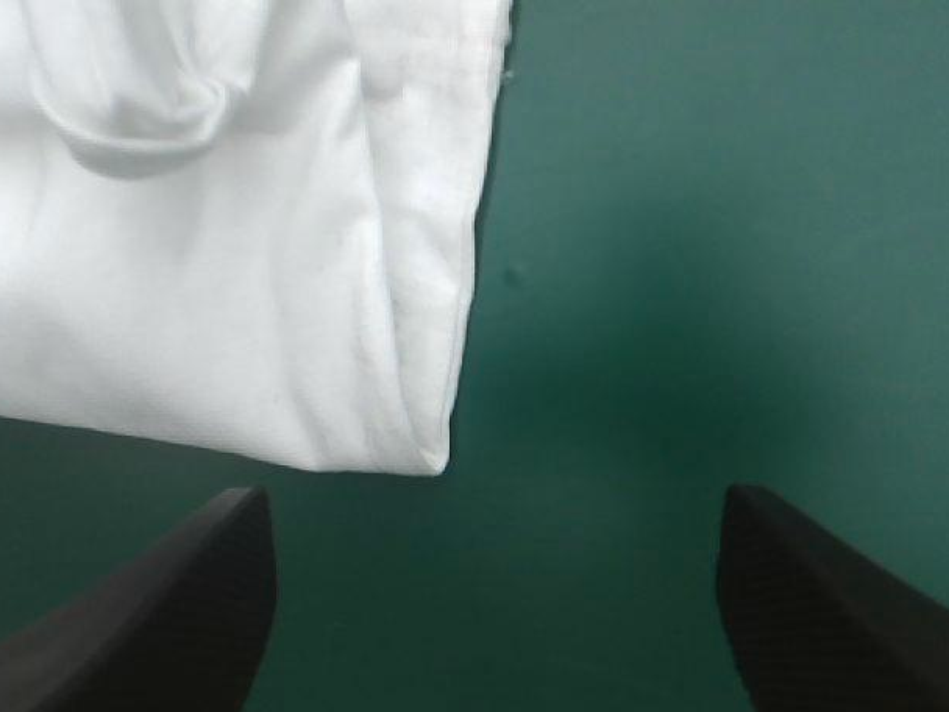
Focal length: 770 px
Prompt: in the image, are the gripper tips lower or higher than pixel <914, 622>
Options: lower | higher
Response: higher

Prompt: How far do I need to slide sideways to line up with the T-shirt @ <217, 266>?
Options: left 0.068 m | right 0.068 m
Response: left 0.068 m

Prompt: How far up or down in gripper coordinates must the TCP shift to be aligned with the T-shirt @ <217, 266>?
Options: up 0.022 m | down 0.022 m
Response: up 0.022 m

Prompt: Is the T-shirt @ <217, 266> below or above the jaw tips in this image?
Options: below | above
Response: above

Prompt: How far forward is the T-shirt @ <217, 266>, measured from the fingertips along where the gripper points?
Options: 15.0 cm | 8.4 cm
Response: 8.4 cm

